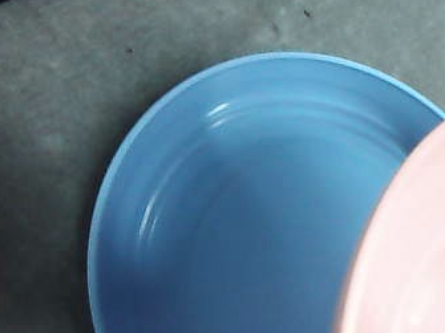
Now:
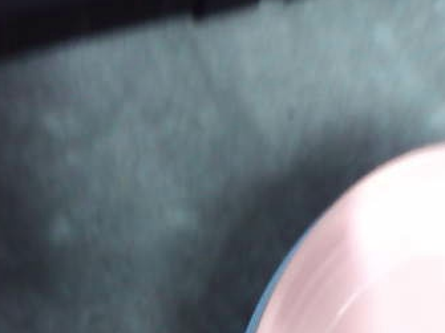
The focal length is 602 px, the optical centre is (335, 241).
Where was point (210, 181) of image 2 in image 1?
[68, 110]
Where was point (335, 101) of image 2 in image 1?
[166, 36]
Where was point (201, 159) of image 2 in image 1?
[57, 96]
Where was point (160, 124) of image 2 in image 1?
[18, 75]
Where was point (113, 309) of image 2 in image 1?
[6, 212]
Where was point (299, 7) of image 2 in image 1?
out of view
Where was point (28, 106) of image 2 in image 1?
out of view
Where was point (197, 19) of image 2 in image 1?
out of view
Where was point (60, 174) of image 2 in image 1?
out of view
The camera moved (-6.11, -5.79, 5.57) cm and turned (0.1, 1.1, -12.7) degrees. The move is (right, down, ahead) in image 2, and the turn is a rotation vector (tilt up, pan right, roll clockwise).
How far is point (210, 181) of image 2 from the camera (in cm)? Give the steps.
Same point in image 1: (68, 110)
Lens distortion: small
Corrected for the turn = (68, 110) rotated by (-0.1, -1.1, 12.7) degrees = (90, 53)
Parallax in y = 53 - 181 = -128 px
Pixels from centre = 53 - 241 = -188 px
Depth = (focal length * move down - pixels from centre * move ahead) / parallax = (602 * (-5.79) - (-188) * 5.57) / (-128) = (-3485.58 - (-1047.16)) / (-128) = -2438.42 / (-128) = 19.1 cm
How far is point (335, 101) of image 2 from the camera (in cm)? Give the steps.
Same point in image 1: (166, 36)
Lens distortion: small
Corrected for the turn = (166, 36) rotated by (-0.1, -1.1, 12.7) degrees = (203, 3)
Parallax in x = 203 - 335 = -132 px
Pixels from centre = 203 - 335 = -132 px
Depth = (focal length * move right - pixels from centre * move ahead) / parallax = (602 * (-6.11) - (-132) * 5.57) / (-132) = (-3678.22 - (-735.24)) / (-132) = -2942.98 / (-132) = 22.3 cm
